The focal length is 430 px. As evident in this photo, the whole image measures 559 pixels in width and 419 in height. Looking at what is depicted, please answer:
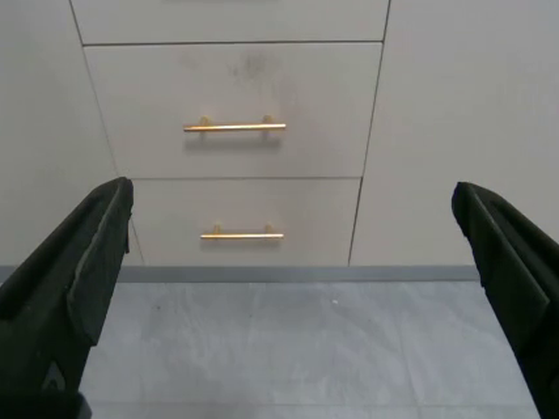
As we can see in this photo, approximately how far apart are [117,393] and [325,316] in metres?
0.428

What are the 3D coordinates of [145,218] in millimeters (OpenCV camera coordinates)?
(-246, 16, 777)

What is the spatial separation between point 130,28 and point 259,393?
25.21 inches

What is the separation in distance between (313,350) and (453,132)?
1.560ft

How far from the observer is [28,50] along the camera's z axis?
57.0cm

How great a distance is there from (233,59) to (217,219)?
0.303 metres

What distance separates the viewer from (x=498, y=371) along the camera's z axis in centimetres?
81.3

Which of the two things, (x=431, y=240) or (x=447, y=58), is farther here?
(x=431, y=240)

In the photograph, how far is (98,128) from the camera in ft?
2.138

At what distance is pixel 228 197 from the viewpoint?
748 millimetres

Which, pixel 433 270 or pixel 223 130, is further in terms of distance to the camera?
pixel 433 270

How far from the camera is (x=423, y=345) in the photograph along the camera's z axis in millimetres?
852

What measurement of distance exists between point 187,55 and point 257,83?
0.103 m

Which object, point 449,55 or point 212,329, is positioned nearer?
point 449,55

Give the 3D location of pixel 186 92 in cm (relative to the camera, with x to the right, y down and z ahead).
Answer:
(-13.6, -17.0, 61.4)

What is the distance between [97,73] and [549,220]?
0.837 metres

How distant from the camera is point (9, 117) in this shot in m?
0.638

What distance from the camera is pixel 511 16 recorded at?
566 millimetres

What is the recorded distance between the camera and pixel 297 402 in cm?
77.2

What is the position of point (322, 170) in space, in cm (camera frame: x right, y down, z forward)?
(7.1, -6.4, 71.5)

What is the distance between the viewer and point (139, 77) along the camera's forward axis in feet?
1.960
